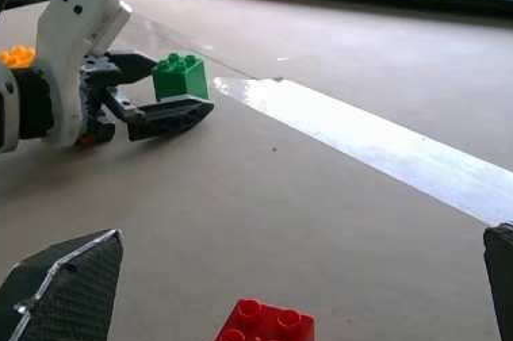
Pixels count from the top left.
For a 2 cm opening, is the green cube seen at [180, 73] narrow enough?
no
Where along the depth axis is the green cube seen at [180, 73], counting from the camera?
about 39.6 cm
